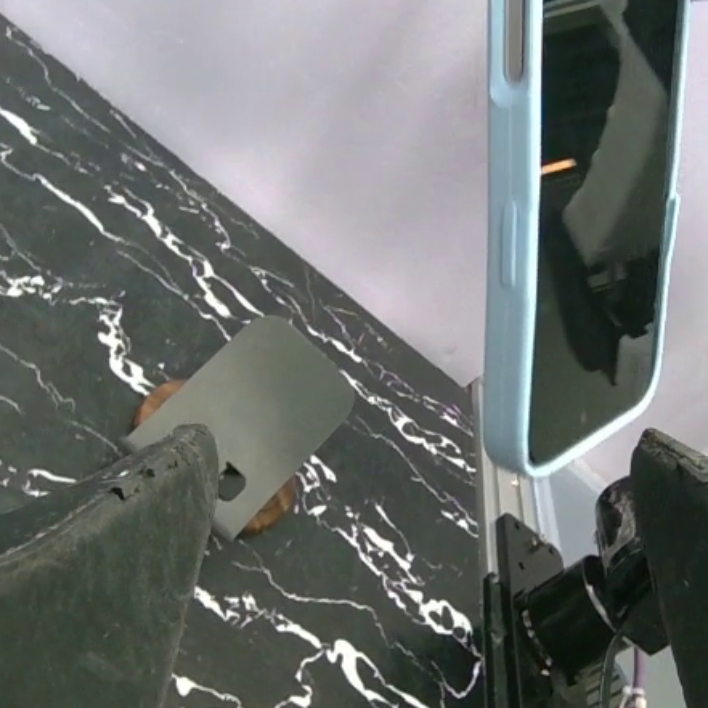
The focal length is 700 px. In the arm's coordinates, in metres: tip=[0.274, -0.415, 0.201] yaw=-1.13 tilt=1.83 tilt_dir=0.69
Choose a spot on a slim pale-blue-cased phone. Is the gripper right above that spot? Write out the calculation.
Slim pale-blue-cased phone: at (585, 207)
Going straight down, the gripper lands: below the picture
Gap right in the picture ≈ -0.002 m
Gap up in the picture ≈ 0.030 m
Picture right, in the arm's axes = (cos(yaw), sin(yaw)) = (cos(-1.13), sin(-1.13)) = (0.427, -0.904)
Picture up, in the arm's axes = (-sin(yaw), cos(yaw)) = (0.904, 0.427)
Move = gap right * picture right + gap up * picture up = -0.002 * (0.427, -0.904) + 0.030 * (0.904, 0.427) = (0.026, 0.015) m
Goal = tip + move = (0.274, -0.415) + (0.026, 0.015) = (0.300, -0.400) m
Length of the move = sqrt(0.026^2 + 0.015^2) = 0.030 m
Lined up (within 0.02 m)? 0.030 >= 0.02, so no
